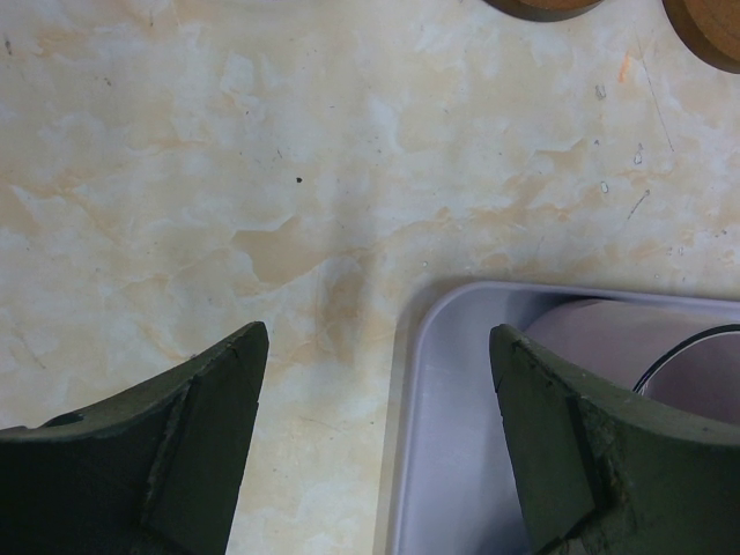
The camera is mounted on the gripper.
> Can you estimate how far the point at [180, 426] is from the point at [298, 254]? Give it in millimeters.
127 mm.
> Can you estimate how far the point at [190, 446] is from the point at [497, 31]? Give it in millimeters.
217 mm.
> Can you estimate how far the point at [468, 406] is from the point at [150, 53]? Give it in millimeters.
217 mm.
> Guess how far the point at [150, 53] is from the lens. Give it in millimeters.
189 mm.
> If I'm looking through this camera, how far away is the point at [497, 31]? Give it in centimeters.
21.3 cm.
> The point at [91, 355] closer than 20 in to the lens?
Yes.
